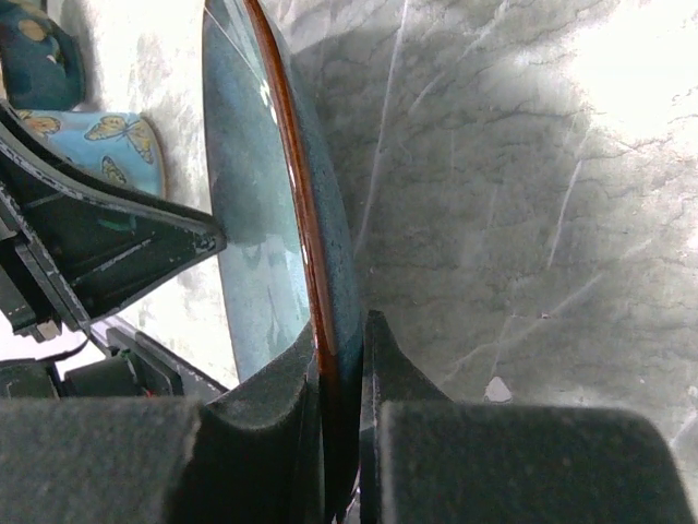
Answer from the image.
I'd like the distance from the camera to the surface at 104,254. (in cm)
23.3 cm
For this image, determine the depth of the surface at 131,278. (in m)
0.245 m
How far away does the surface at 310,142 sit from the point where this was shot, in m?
0.106 m
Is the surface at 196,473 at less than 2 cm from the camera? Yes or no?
No
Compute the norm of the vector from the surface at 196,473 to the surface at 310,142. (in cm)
8.5 cm
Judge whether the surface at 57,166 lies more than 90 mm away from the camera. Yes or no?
Yes
